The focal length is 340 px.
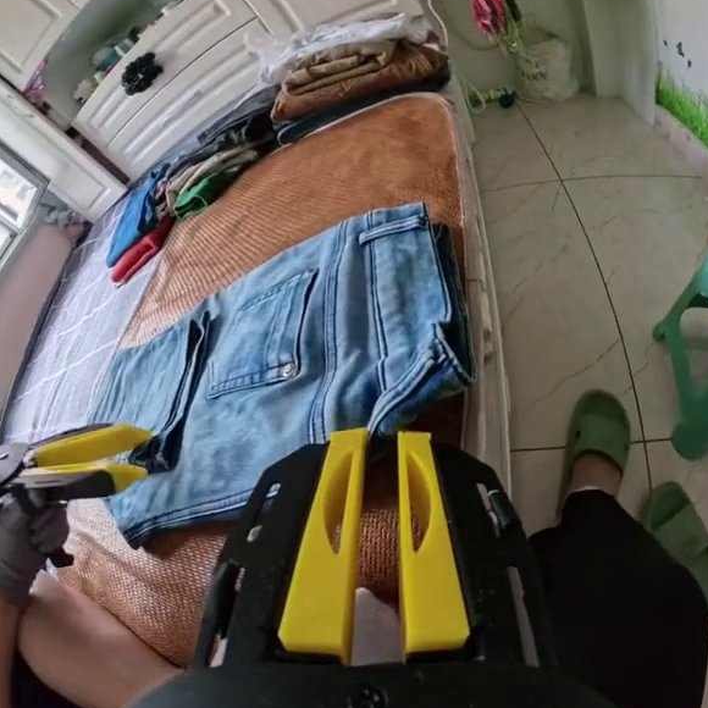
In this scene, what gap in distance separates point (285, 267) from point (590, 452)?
1.737 ft

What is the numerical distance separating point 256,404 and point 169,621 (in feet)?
0.684

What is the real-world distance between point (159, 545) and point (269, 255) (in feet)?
1.140

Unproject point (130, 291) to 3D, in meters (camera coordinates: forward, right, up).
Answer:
(0.714, -0.513, 0.168)

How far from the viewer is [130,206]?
0.828 m

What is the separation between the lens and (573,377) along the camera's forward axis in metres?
0.621

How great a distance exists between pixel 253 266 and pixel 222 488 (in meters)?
0.288

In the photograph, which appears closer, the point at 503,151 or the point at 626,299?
the point at 626,299

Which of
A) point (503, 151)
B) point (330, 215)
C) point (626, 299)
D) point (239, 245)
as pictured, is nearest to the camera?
point (330, 215)

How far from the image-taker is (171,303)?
524 millimetres

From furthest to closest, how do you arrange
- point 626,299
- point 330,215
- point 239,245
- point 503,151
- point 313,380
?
point 503,151, point 626,299, point 239,245, point 330,215, point 313,380

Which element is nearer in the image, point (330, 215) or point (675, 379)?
point (330, 215)

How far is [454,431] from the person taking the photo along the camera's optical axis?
0.196m

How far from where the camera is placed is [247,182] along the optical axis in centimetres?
64.5

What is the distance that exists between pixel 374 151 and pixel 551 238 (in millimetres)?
611

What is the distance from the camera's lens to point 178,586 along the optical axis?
0.229m

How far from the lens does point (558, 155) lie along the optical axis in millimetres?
995

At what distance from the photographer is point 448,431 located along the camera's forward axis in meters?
0.198

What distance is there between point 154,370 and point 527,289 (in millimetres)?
790

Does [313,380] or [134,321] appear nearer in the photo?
[313,380]

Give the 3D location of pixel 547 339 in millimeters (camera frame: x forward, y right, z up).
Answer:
(690, 423, 48)

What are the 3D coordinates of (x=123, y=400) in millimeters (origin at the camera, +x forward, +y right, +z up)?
(434, -331, -49)

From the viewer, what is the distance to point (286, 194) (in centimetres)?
52.2
